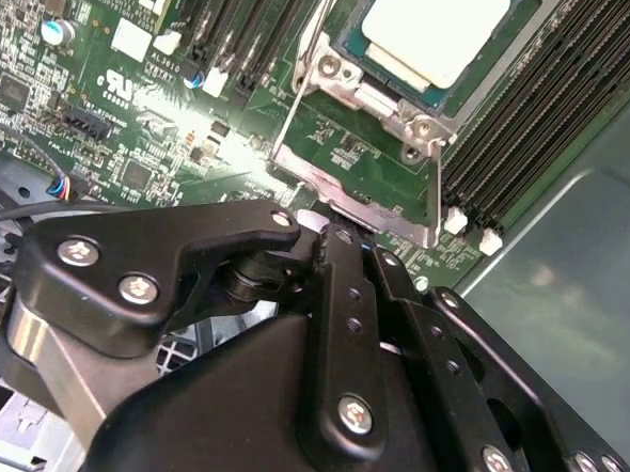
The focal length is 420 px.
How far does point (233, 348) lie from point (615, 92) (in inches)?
7.40

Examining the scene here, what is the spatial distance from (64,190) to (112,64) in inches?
2.22

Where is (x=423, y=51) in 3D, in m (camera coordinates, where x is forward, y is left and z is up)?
(0.160, -0.041, 0.070)

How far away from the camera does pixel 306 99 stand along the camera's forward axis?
17.7cm

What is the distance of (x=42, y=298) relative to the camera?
2.59 inches

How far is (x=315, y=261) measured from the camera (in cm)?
11.8

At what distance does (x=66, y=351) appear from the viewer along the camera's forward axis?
65 millimetres

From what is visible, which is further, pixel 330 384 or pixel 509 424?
pixel 509 424

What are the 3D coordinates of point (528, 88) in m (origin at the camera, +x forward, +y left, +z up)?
(0.172, -0.087, 0.061)

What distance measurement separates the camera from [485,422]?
7.4 centimetres

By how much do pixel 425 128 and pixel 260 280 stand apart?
0.338 feet

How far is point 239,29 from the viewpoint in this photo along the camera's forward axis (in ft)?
0.53

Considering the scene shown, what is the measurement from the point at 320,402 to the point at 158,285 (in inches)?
1.32

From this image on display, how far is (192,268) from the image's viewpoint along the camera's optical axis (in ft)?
0.30

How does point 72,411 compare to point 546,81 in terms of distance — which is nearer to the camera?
point 72,411

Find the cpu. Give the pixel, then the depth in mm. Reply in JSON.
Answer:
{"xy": [435, 26], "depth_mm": 155}

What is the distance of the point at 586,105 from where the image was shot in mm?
176

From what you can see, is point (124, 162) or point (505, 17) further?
point (124, 162)
